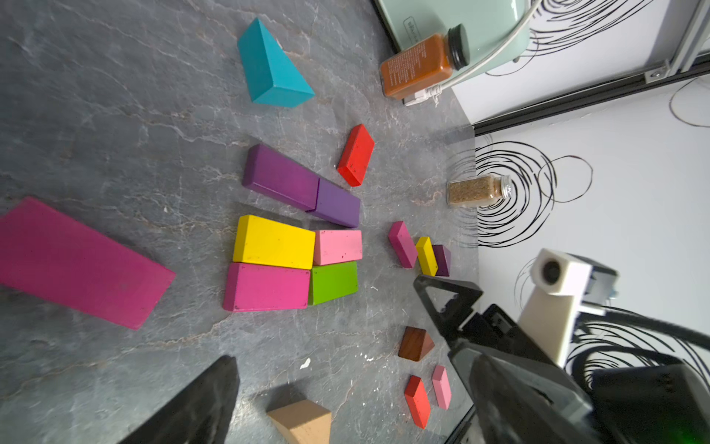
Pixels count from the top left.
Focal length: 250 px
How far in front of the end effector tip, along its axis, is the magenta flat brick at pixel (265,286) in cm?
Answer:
7 cm in the pointing direction.
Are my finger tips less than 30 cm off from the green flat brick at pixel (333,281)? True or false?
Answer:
True.
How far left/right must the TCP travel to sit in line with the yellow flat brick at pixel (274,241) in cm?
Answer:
From here, 6 cm to the left.
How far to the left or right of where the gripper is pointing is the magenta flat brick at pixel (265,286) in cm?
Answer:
Roughly 6 cm to the left.
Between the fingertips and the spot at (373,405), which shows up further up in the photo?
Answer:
In the photo, the fingertips appear further up.
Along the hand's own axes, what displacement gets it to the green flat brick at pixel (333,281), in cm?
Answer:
The gripper should go 2 cm to the left, 6 cm down and 12 cm forward.
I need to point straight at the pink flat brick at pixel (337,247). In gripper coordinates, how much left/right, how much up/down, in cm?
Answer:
To line the gripper up with the pink flat brick at pixel (337,247) in its own frame, it should move 1 cm to the left and 3 cm down.
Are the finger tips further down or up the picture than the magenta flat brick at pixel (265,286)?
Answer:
In the picture, the finger tips appear further down.
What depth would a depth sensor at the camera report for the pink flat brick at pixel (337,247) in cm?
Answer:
Around 23 cm.
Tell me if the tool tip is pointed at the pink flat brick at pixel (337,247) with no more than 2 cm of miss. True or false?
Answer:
False.
